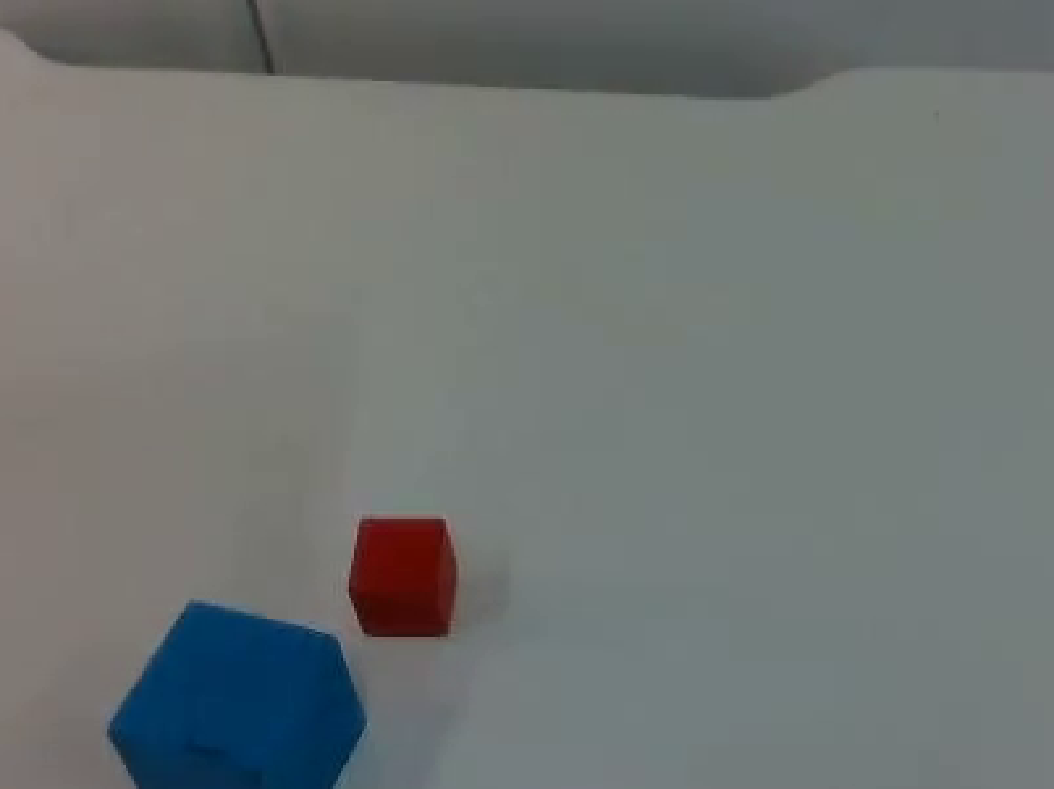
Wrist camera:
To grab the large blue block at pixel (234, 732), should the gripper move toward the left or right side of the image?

Left

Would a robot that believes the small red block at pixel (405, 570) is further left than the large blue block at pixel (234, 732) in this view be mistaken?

Yes

